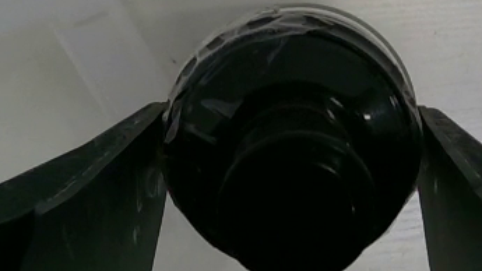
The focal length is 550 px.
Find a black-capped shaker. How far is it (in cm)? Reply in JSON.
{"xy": [292, 164], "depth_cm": 10.4}
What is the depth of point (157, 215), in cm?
13.1
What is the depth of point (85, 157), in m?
0.10
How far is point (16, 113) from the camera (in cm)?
23.9
